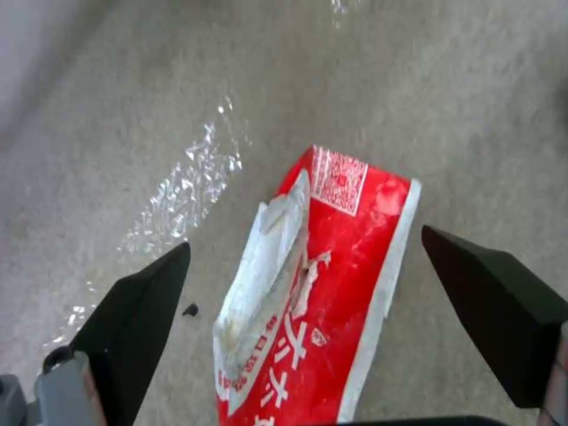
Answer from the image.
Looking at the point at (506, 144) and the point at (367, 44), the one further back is the point at (367, 44).
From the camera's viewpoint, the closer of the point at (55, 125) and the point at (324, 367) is the point at (324, 367).
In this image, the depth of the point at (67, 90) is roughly 0.277 metres.
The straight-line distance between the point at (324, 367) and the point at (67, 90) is 0.297 metres.
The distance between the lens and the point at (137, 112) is 0.252 metres.
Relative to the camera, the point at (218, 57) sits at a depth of 0.241 metres.
